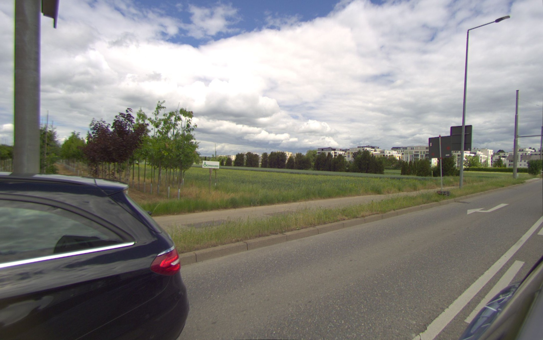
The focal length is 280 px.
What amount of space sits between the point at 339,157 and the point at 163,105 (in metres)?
55.1

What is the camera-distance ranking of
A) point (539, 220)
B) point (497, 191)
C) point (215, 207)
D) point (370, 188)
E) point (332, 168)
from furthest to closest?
1. point (332, 168)
2. point (370, 188)
3. point (497, 191)
4. point (215, 207)
5. point (539, 220)

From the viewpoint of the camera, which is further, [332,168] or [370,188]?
[332,168]

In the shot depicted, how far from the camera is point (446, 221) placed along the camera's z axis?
25.7 ft

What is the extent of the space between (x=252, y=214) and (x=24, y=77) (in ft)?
29.0

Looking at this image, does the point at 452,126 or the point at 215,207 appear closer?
the point at 215,207

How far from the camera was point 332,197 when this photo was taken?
63.4 feet

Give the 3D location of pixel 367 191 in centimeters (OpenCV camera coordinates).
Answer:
(805, 190, 2277)

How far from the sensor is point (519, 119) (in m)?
34.1

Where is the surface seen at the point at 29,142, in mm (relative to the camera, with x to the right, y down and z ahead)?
(-3553, -347, 4192)

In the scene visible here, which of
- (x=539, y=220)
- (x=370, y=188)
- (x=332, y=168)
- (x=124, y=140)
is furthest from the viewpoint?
(x=332, y=168)

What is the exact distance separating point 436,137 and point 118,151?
52.5ft

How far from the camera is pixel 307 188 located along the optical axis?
62.4ft

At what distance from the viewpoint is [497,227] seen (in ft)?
23.9

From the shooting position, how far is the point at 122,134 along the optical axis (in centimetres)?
1477

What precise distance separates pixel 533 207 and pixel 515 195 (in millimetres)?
5088

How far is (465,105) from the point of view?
58.9ft

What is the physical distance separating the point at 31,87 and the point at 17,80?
0.19 metres

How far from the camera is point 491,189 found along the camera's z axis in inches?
700

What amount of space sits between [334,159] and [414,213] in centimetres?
6261

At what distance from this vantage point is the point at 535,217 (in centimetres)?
864

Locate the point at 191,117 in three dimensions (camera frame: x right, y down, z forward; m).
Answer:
(-4.59, -2.86, 16.78)

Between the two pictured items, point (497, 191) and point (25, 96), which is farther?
point (497, 191)
